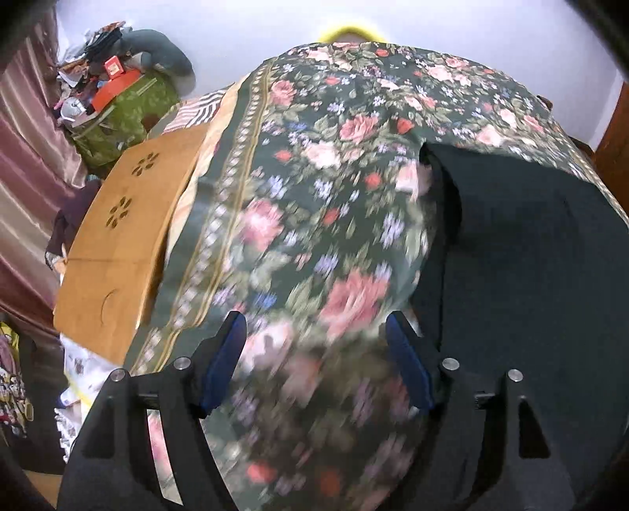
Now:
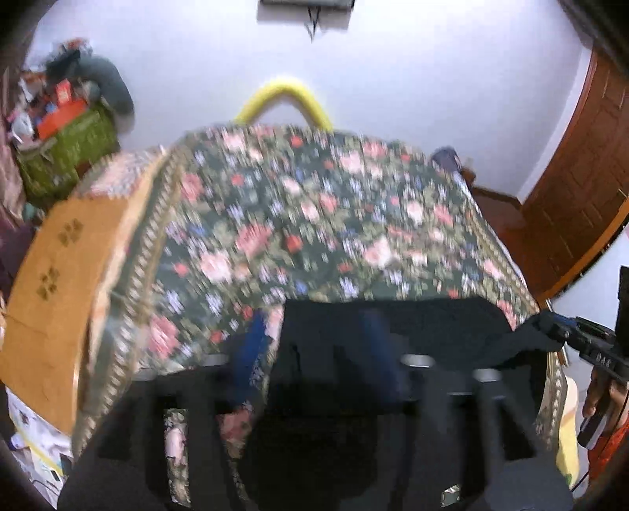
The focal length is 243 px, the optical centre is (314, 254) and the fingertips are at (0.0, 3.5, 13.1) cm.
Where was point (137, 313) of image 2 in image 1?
[232, 199]
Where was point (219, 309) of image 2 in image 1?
[330, 191]
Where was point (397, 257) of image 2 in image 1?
[509, 139]
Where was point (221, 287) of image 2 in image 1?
[330, 172]
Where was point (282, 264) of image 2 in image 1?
[397, 141]
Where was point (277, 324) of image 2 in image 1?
[408, 179]
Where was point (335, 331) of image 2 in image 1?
[485, 168]
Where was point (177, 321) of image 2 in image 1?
[281, 204]
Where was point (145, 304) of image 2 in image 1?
[241, 190]
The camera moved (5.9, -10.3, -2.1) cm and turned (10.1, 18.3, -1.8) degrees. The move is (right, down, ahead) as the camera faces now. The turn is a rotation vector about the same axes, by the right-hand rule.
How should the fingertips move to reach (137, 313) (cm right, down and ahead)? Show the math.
Same point in image 1: (232, 199)
Lens distortion: too large to triangulate
Estimated depth ≈ 25.2 cm
Right of the camera ≈ -23.6 cm
Down from the camera ≈ 8.0 cm
From the fingertips = (right, down, depth) − fingertips = (-23.6, 8.0, 25.2) − (0.0, 3.5, 13.1) = (-23.6, 4.5, 12.1) cm
Would the fingertips close on that exact spot? no
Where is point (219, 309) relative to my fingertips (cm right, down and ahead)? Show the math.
Same point in image 1: (330, 191)
Lens distortion: too large to triangulate
Estimated depth ≈ 31.7 cm
Right of the camera ≈ -13.4 cm
Down from the camera ≈ 7.9 cm
From the fingertips = (right, down, depth) − fingertips = (-13.4, 7.9, 31.7) − (0.0, 3.5, 13.1) = (-13.4, 4.4, 18.6) cm
Would the fingertips close on that exact spot? no
